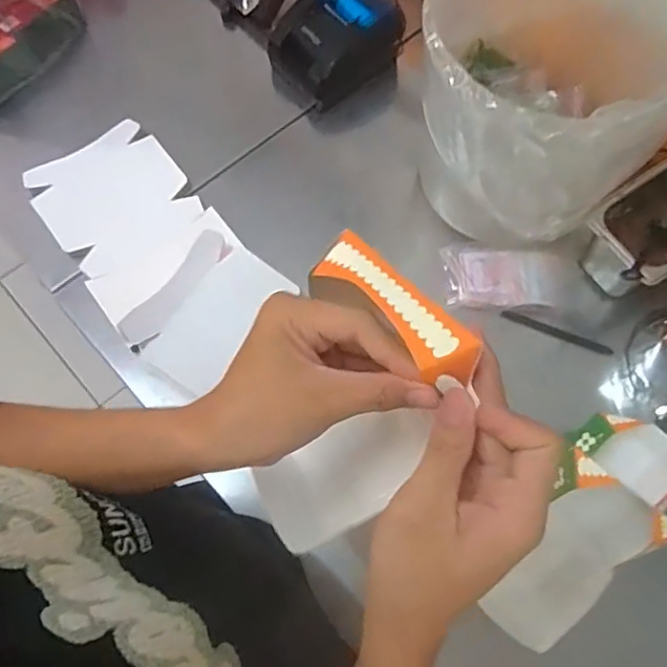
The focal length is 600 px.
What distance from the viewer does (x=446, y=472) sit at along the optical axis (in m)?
0.28

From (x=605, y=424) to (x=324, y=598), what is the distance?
322mm

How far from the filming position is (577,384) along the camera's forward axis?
0.84 meters

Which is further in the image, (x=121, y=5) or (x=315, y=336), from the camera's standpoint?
(x=121, y=5)

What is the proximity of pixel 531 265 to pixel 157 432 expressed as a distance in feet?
1.75

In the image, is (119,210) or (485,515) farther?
(119,210)

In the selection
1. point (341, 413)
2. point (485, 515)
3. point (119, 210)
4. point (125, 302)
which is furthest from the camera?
point (119, 210)

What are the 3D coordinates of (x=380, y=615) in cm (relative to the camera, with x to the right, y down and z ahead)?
(2.3, 14.2, 29.1)

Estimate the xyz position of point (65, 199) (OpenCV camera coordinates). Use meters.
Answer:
(-0.341, -0.168, 0.781)

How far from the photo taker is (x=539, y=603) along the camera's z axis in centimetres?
56.1

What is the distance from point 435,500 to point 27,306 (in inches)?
66.54

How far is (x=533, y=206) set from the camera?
0.64 m

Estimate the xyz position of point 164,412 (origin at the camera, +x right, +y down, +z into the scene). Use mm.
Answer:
(-97, 46, 343)

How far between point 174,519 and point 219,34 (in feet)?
2.42

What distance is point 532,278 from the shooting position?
721 mm

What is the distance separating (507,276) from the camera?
719 mm

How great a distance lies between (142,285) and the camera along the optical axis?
70.6cm

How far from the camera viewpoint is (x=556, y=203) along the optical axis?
2.074 feet

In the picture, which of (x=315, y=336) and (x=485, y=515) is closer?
(x=485, y=515)

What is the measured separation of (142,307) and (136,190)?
192 millimetres

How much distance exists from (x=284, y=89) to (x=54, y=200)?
1.177ft

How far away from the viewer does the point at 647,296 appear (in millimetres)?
704

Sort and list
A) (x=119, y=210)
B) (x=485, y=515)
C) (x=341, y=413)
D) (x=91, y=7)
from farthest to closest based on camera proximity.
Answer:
(x=91, y=7) > (x=119, y=210) > (x=341, y=413) > (x=485, y=515)
